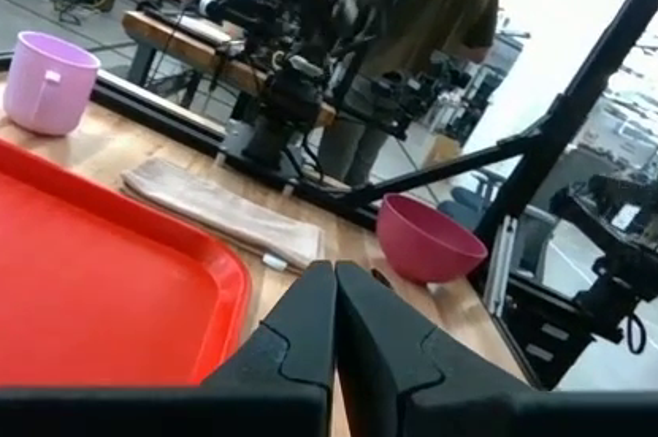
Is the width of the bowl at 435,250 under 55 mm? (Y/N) N
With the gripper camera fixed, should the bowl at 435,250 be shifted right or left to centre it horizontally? left
